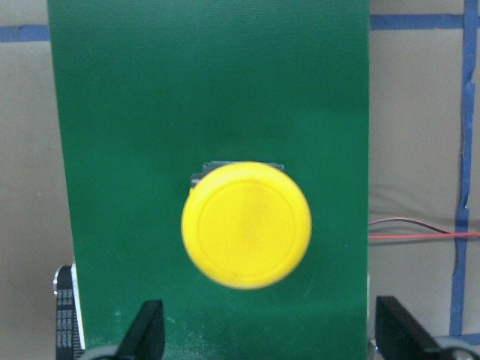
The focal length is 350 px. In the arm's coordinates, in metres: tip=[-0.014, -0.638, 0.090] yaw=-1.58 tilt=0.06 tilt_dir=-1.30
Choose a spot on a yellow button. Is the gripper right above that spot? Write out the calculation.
Yellow button: pixel (247, 219)
Going straight down, the gripper lands at: (261, 286)
Error right in the image: about -0.009 m
Error up in the image: about 0.045 m
Image right, in the arm's axes = (cos(yaw), sin(yaw)) = (cos(-1.58), sin(-1.58)) = (-0.009, -1.000)
Image up, in the arm's axes = (-sin(yaw), cos(yaw)) = (1.000, -0.009)
Move = error right * image right + error up * image up = -0.009 * (-0.009, -1.000) + 0.045 * (1.000, -0.009) = (0.045, 0.009) m
Target = tip + move = (-0.014, -0.638) + (0.045, 0.009) = (0.031, -0.629) m
Distance to move = sqrt(0.045^2 + 0.009^2) = 0.046 m
Lined up (within 0.02 m)? 0.046 >= 0.02, so no
